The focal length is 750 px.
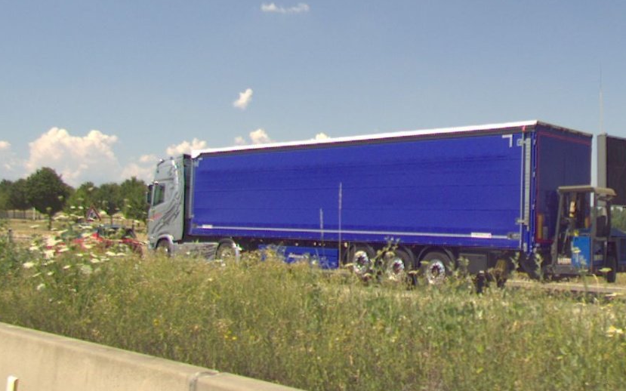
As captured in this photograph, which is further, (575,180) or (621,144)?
(621,144)

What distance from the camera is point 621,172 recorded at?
16677mm

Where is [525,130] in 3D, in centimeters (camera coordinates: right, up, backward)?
(471, 139, -1604)

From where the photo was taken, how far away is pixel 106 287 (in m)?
6.74

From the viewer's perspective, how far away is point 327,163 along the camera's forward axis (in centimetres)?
2090

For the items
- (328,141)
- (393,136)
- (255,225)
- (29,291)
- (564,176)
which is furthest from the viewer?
(255,225)

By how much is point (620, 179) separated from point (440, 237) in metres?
4.37

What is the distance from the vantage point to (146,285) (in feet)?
22.2

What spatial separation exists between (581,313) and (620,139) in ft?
16.3

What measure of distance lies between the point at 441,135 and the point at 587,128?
3572mm

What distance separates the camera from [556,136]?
1541 cm

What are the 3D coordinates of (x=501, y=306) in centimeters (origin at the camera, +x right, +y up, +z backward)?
(393, -224, -1516)

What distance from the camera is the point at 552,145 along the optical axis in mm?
15491

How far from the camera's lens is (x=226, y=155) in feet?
79.8

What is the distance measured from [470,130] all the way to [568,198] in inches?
123

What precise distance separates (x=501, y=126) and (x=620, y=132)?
2.85 m

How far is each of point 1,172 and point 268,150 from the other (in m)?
11.2

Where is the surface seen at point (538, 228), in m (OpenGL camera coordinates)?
(4.86, -0.69, -15.64)

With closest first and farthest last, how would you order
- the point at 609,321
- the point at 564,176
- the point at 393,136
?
the point at 609,321 → the point at 564,176 → the point at 393,136

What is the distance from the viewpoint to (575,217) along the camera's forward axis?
1526 centimetres

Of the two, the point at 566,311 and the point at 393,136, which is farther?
the point at 393,136

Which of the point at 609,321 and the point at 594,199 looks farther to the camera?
the point at 594,199

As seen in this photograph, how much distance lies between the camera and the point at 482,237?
1698 centimetres
